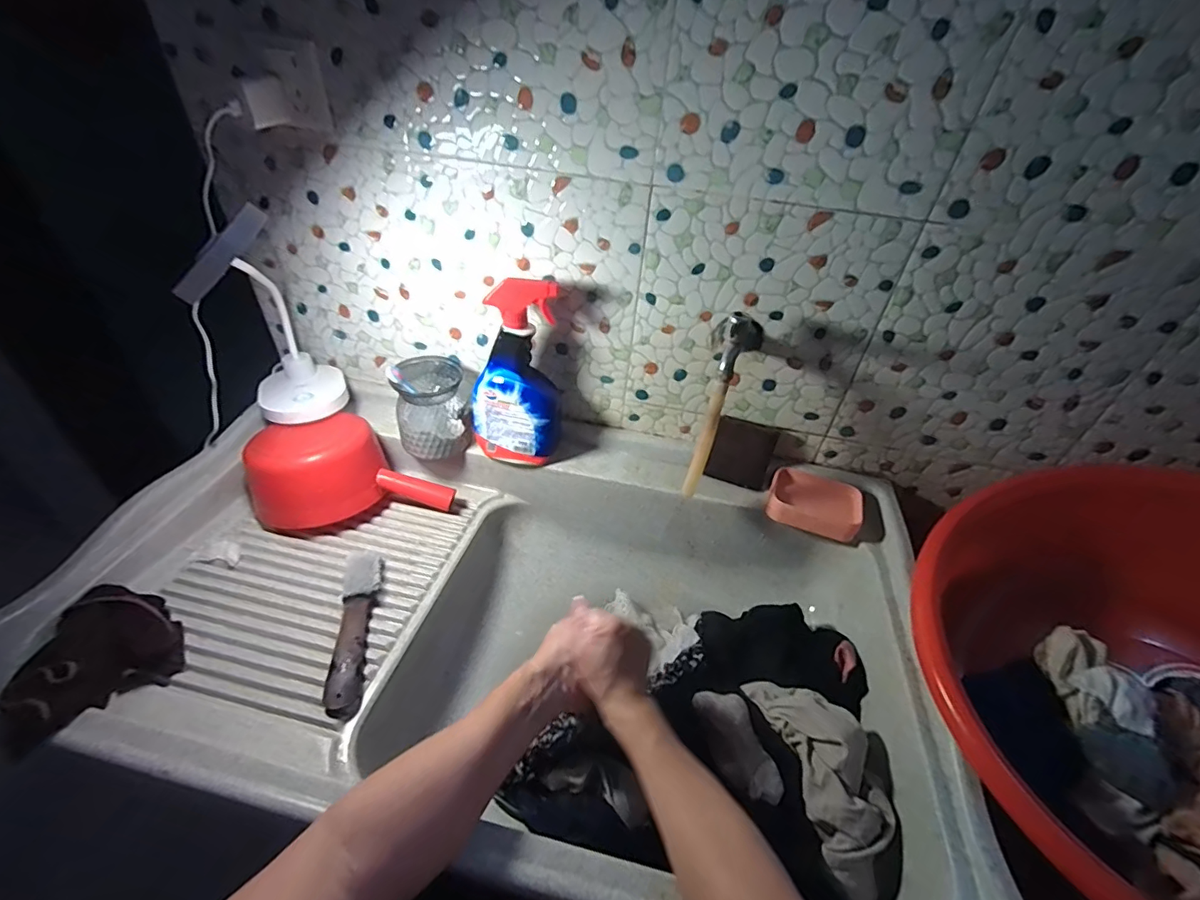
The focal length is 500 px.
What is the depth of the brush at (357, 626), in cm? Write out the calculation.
Edge pixels: (368, 551), (338, 720)
True size parallel to the image plane ~ 19.9 cm
Size in the image = sqrt((368 - 338)**2 + (720 - 551)**2) = 172 px
Depth = focal length * true size / size in the image = 500 * 19.9 / 172 = 57.8 cm
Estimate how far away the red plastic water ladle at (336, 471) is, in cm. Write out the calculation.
Edge pixels: (255, 518), (455, 491)
True size parallel to the image plane ~ 29.2 cm
Size in the image = sqrt((455 - 255)**2 + (518 - 491)**2) = 202 px
Depth = focal length * true size / size in the image = 500 * 29.2 / 202 = 72.3 cm
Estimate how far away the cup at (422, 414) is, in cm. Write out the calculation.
Edge pixels: (428, 355), (428, 461)
True size parallel to the image plane ~ 15.8 cm
Size in the image = 461 - 355 = 106 px
Depth = focal length * true size / size in the image = 500 * 15.8 / 106 = 74.5 cm
